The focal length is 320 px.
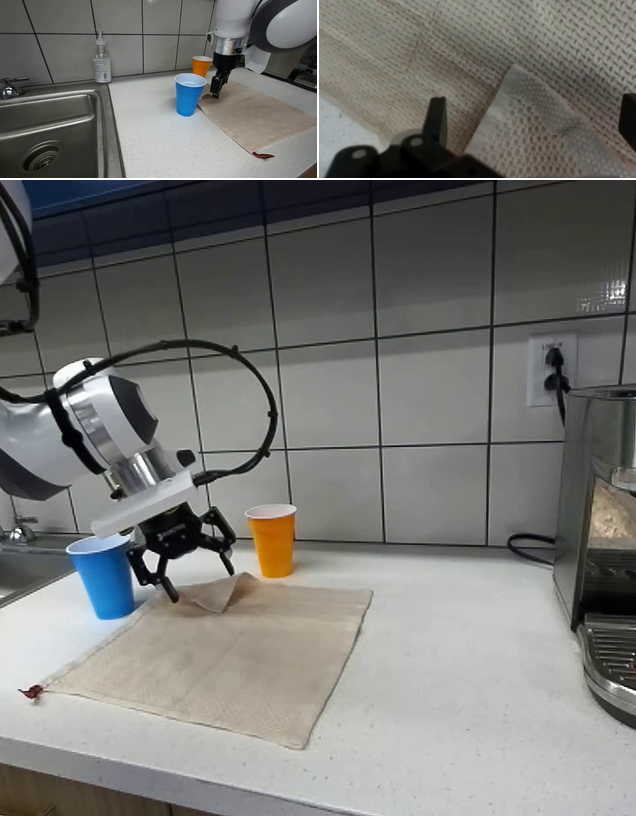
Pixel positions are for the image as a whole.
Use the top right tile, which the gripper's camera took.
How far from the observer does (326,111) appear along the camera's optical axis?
270 millimetres

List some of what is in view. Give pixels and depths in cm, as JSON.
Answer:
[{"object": "towel", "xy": [528, 124], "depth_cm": 20.6}]

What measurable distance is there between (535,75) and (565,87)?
1.9 centimetres

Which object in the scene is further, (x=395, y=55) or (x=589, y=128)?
(x=395, y=55)

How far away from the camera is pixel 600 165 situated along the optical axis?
20.3 centimetres

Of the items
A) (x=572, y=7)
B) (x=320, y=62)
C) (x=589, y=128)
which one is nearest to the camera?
(x=572, y=7)

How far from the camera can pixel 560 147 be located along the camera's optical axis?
20.5 cm

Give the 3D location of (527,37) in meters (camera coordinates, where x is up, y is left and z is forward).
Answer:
(0.031, -0.029, 0.190)

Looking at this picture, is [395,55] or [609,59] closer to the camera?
[609,59]

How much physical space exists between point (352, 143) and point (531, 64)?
0.170m

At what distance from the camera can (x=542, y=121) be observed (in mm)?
203

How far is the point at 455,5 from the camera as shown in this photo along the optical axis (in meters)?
0.198

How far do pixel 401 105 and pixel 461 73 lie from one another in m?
0.059

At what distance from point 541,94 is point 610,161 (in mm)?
59

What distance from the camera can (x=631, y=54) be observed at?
0.177m

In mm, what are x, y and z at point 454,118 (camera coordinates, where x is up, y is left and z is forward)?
(-21, 16, 231)

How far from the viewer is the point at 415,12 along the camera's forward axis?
0.684ft

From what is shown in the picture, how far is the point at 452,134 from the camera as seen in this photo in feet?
0.774
